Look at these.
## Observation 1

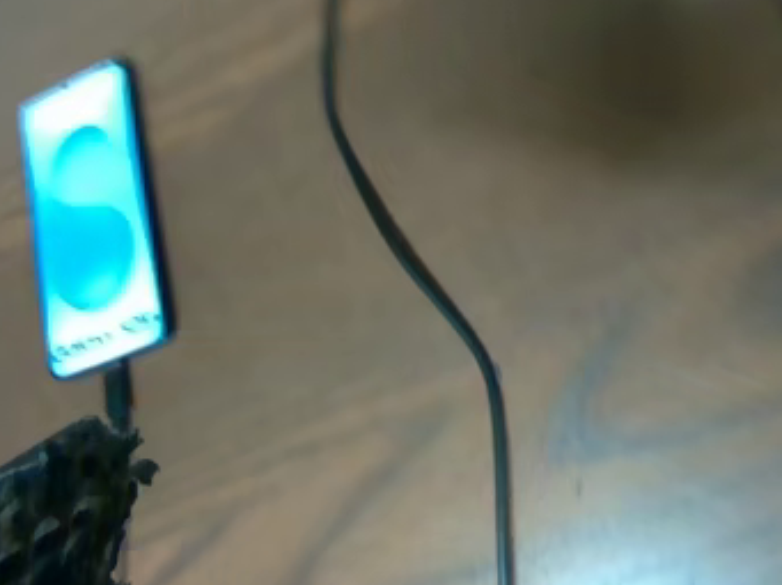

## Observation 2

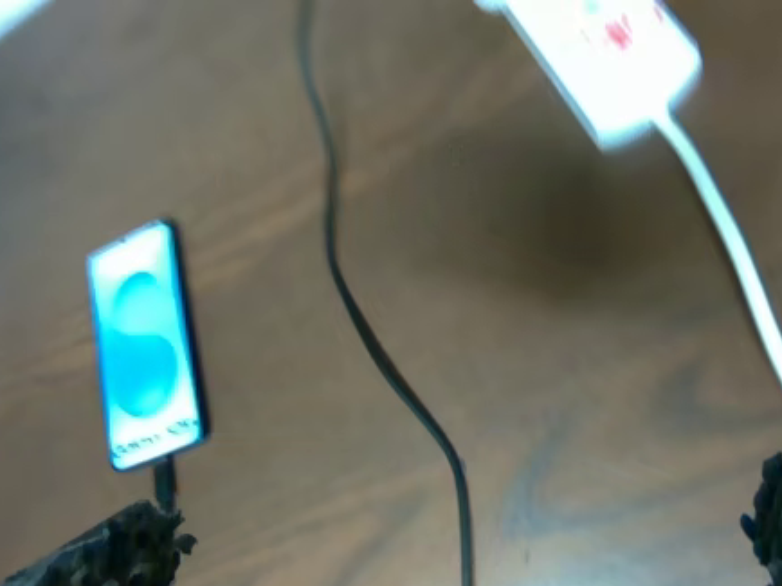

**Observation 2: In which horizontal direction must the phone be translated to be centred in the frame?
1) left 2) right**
2) right

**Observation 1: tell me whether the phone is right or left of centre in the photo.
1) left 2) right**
1) left

